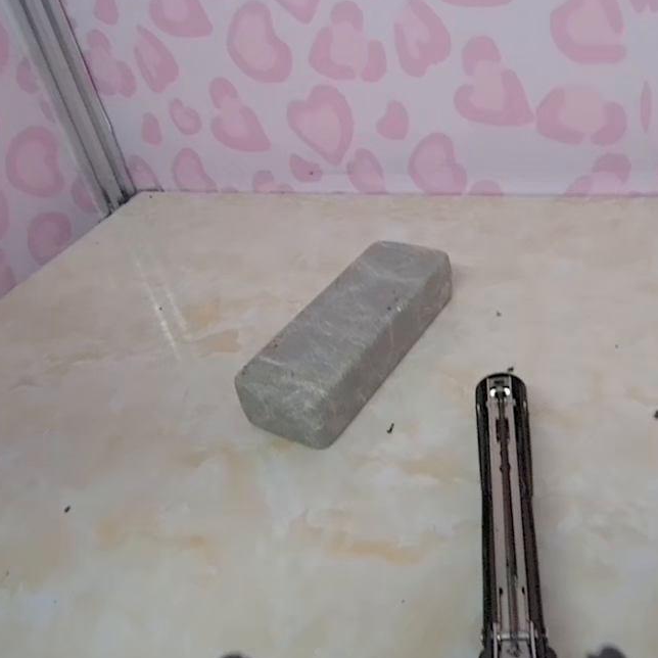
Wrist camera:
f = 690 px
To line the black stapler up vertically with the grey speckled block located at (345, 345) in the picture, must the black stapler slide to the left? yes
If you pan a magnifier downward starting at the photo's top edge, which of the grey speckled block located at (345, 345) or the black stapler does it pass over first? the grey speckled block
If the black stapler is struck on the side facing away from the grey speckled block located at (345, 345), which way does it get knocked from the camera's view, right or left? left
